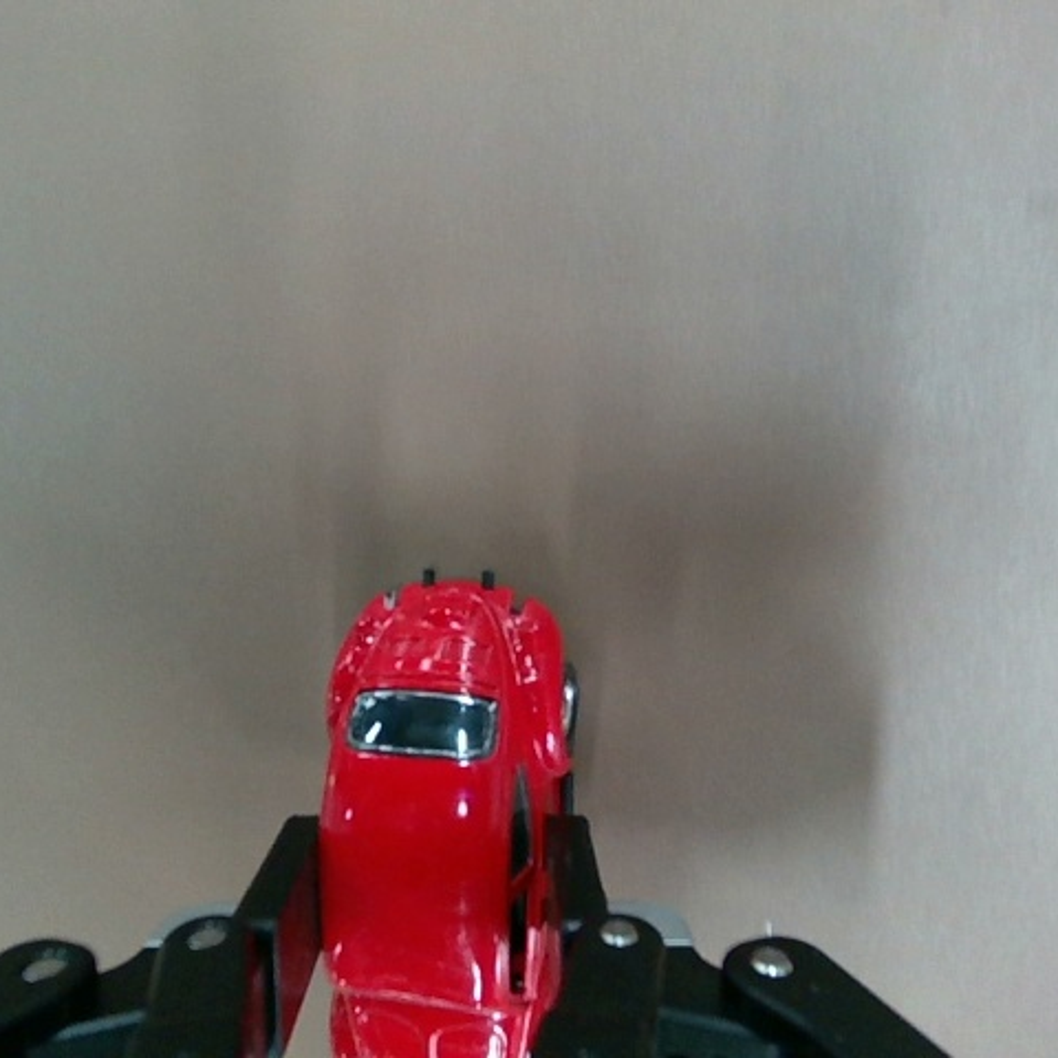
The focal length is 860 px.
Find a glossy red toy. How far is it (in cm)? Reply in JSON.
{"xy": [452, 693], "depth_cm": 13.7}
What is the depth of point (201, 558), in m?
0.190
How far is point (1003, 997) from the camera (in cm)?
15.3
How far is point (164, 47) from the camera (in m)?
0.175
